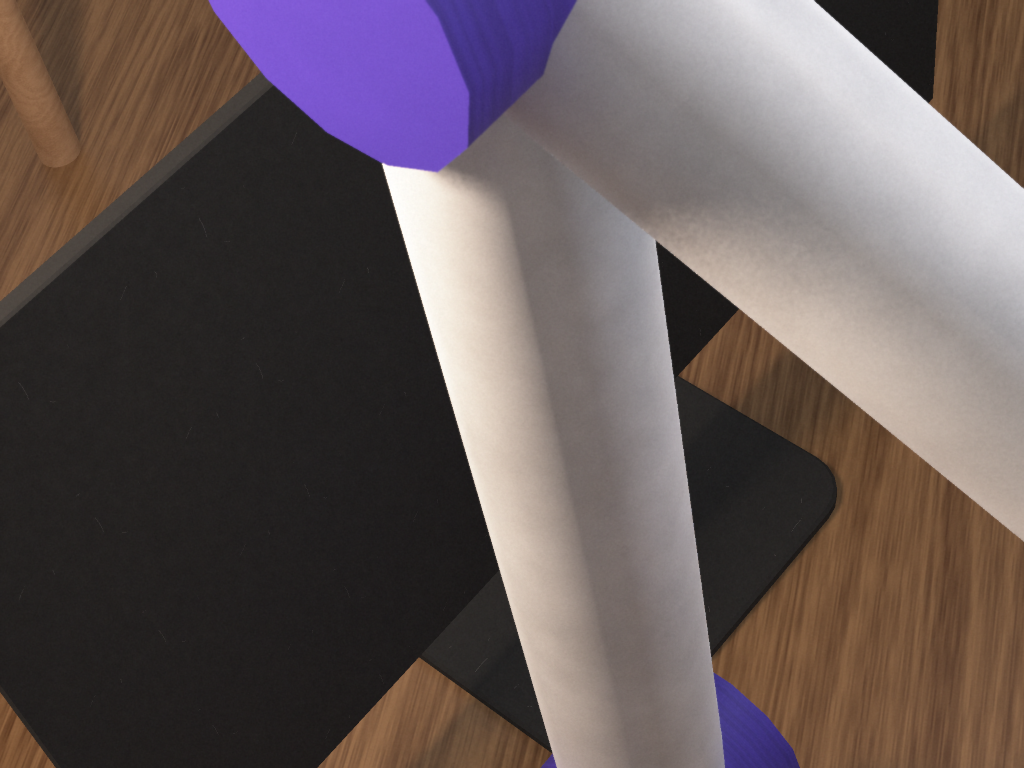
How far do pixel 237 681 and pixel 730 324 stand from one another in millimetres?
433

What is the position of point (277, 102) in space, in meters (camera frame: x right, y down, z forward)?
(-0.078, -0.094, 0.666)

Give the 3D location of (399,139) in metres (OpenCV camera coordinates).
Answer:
(-0.024, -0.051, 0.417)

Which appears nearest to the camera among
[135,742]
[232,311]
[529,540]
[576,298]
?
[576,298]

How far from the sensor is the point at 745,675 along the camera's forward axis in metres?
1.020

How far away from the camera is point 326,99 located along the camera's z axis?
427mm

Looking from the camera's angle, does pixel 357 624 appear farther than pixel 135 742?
Yes

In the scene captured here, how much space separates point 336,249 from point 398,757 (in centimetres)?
37.3

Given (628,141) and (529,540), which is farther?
(529,540)

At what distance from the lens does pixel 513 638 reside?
103.9 centimetres

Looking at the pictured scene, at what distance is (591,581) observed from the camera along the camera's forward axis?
1.916 ft

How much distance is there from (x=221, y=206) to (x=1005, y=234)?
1.029 feet

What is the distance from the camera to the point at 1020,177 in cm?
118.8

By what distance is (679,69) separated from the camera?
1.330 feet

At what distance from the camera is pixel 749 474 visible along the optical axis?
1.079 metres

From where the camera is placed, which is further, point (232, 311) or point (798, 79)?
point (232, 311)

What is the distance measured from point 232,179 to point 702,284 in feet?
1.246

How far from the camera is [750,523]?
1061 mm

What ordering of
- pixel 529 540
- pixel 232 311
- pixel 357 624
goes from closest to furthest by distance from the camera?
1. pixel 529 540
2. pixel 232 311
3. pixel 357 624

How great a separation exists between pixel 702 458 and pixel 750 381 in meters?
0.065

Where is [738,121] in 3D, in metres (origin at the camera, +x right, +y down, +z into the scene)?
(0.047, -0.054, 0.410)

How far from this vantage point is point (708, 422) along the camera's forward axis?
1.102 meters

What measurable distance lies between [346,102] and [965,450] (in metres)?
0.159
